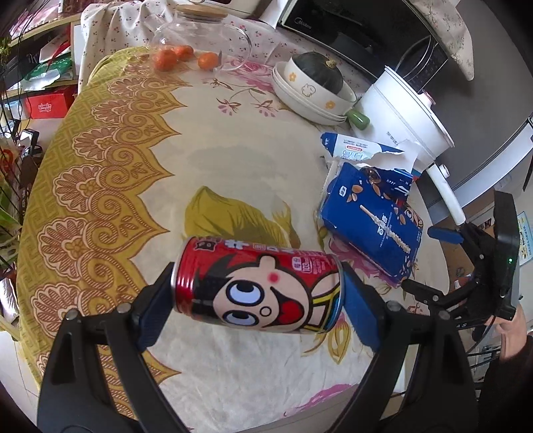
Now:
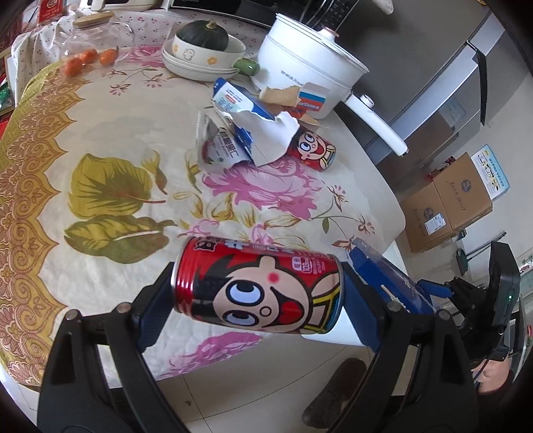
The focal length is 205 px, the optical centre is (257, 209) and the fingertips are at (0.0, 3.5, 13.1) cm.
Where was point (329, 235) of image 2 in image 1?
[405, 301]
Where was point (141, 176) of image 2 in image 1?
[274, 231]
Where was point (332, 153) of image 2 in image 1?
[421, 228]
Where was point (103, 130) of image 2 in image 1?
[218, 157]
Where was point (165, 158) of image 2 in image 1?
[296, 214]
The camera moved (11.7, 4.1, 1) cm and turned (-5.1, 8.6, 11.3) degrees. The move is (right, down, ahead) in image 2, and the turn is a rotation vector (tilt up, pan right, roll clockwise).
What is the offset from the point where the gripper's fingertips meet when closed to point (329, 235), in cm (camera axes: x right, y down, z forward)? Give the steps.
In image 1: (405, 301)
Lens distortion: too large to triangulate
Depth ≈ 26.9 cm
Right of the camera ≈ 9.9 cm
Down from the camera ≈ 3.6 cm
Offset = (right, down, depth) - fingertips = (9.9, 3.6, 26.9) - (0.0, 3.5, 13.1) = (9.9, 0.1, 13.8) cm
Is that point where the fingertips would close? no
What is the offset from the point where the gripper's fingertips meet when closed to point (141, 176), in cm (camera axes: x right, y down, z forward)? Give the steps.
In image 1: (274, 231)
Lens distortion: too large to triangulate
Depth ≈ 19.9 cm
Right of the camera ≈ -12.9 cm
Down from the camera ≈ -3.7 cm
Offset = (right, down, depth) - fingertips = (-12.9, -3.7, 19.9) - (0.0, 3.5, 13.1) = (-12.9, -7.2, 6.8) cm
Is that point where the fingertips would close? no
